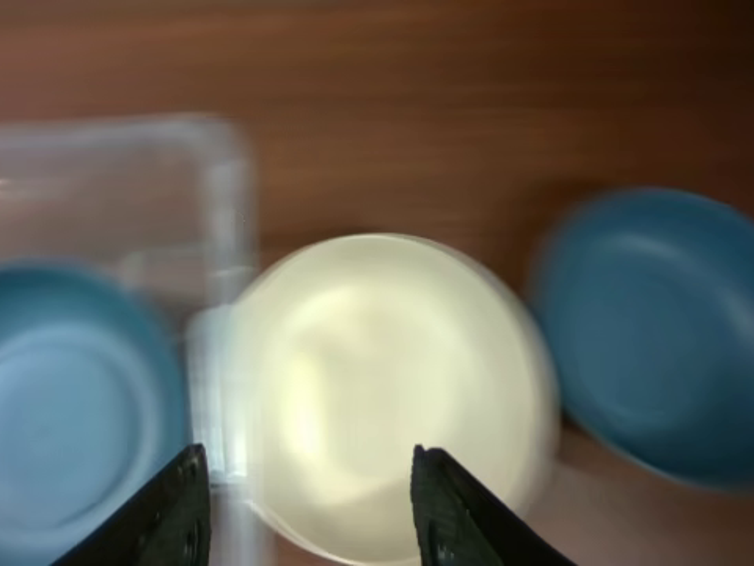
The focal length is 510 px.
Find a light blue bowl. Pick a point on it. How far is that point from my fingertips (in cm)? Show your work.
Where the fingertips would meet: at (322, 468), depth ~ 9.5 cm
Light blue bowl: at (679, 305), depth ~ 39.0 cm
Ahead = object depth - fingertip depth = 39.0 - 9.5 = 29.5 cm
Right of the fingertips ~ 27.5 cm
Down from the fingertips ~ -1.6 cm
Distance = sqrt(ahead**2 + right**2 + down**2) = sqrt(29.5**2 + 27.5**2 + (-1.6)**2) = 40.4 cm
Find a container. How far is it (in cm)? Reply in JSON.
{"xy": [113, 194], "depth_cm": 39.6}
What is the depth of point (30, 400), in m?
0.335
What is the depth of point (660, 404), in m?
0.365
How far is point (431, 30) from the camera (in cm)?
46.8
